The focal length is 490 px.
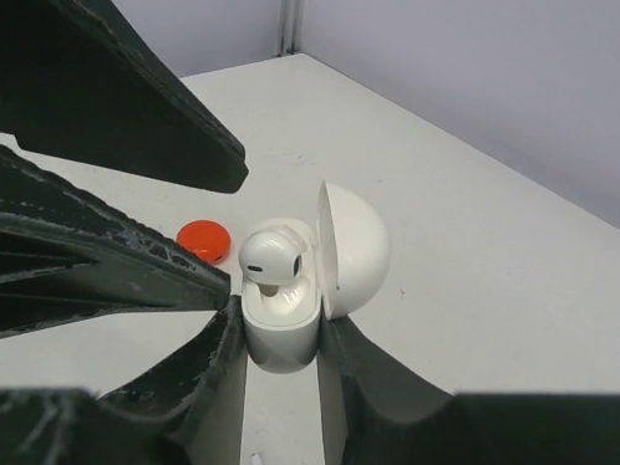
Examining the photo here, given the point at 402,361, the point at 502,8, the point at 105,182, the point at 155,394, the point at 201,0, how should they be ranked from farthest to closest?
the point at 201,0, the point at 502,8, the point at 105,182, the point at 402,361, the point at 155,394

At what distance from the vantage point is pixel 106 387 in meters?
0.328

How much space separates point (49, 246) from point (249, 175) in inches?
18.06

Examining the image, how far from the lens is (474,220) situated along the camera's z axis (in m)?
0.538

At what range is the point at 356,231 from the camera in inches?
4.74

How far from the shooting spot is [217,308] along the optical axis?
12.4 cm

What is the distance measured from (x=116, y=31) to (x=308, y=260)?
0.072 meters

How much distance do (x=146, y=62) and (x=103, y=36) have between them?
0.038ft

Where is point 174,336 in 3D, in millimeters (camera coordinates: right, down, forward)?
(-105, 81, 369)

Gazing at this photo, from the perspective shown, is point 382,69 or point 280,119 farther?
point 382,69

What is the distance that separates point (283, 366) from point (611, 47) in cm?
57.2

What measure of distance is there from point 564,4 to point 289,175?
357 mm

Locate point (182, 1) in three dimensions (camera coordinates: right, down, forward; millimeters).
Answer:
(-195, -350, 737)

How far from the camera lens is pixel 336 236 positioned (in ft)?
0.386

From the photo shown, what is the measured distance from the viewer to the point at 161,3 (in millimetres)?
716

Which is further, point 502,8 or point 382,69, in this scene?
point 382,69

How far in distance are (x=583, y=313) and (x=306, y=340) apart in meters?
0.414

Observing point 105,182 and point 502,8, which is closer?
point 105,182

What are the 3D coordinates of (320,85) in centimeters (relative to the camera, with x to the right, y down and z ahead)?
(1.6, -22.9, 76.3)

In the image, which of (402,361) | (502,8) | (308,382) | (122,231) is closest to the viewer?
(122,231)

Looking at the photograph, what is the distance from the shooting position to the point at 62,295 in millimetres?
111

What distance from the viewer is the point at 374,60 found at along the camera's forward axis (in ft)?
2.549

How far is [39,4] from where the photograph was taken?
9.9cm
